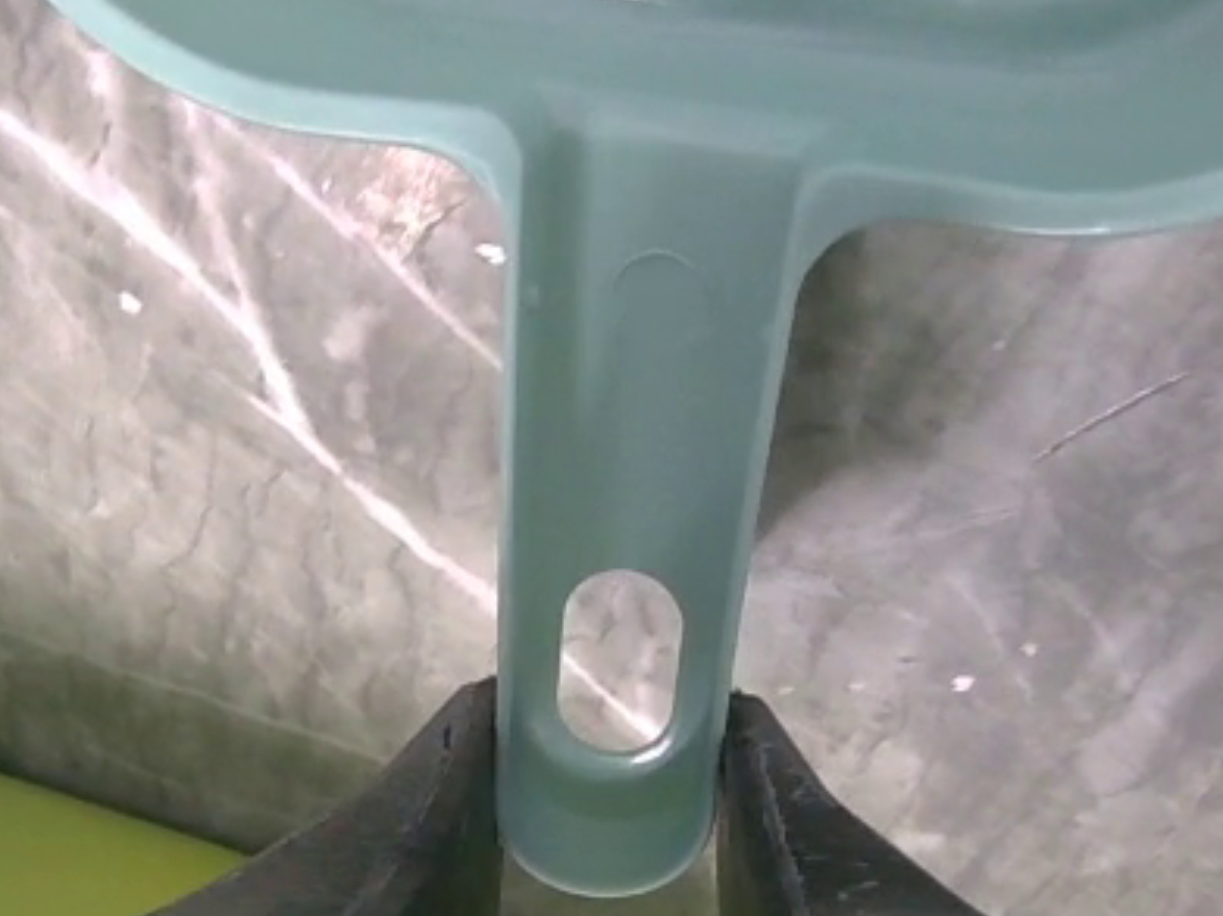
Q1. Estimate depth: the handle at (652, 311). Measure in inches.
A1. 4.4

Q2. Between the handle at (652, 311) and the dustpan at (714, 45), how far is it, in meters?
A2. 0.028

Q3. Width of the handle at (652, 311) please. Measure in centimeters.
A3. 2.4

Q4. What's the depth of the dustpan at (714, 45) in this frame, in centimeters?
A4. 11.7

